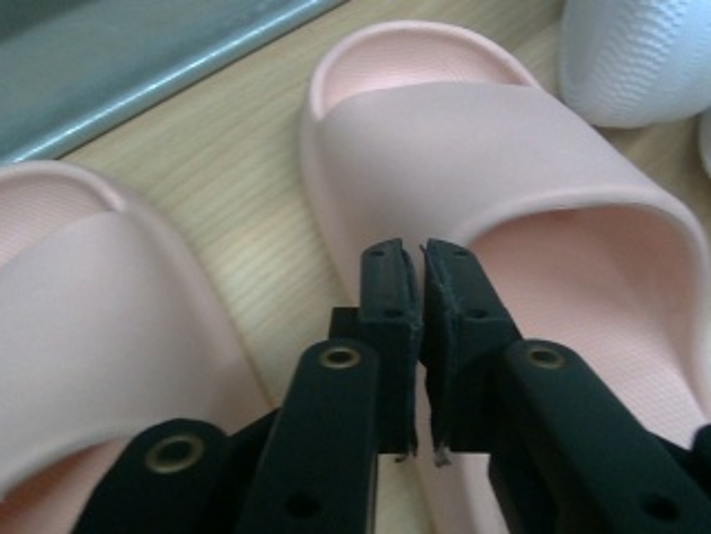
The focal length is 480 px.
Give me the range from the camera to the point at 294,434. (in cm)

5.9 cm

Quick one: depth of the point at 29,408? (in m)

0.105 m

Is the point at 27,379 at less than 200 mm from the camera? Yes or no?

yes

